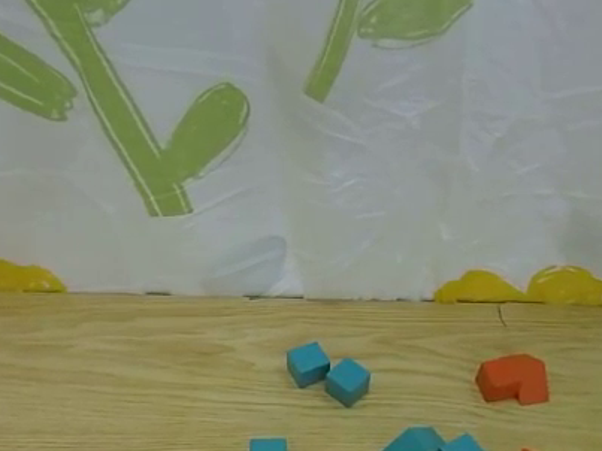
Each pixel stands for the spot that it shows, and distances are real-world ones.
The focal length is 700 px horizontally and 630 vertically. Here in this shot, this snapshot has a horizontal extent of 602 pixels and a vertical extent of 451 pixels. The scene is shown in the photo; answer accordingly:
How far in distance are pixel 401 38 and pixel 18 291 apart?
487 millimetres

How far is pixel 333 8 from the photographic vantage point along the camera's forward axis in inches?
19.57

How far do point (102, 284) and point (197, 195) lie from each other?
18.6 cm

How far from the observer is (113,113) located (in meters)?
0.566

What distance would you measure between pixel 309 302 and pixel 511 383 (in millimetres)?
222

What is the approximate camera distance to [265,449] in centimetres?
56.9

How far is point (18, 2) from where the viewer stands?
0.513m

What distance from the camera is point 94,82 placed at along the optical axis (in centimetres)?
55.0

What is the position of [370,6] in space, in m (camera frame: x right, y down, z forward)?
(0.048, -0.167, 0.493)

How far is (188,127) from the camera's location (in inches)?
23.11

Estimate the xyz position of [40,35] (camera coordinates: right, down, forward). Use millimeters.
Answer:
(-190, -153, 530)

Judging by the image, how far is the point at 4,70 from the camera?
1.821 feet

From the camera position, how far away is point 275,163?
60.5 centimetres

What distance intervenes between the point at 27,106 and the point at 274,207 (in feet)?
0.737

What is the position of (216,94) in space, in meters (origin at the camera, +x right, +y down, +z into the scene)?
(-0.068, -0.118, 0.580)

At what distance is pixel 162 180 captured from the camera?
24.03 inches
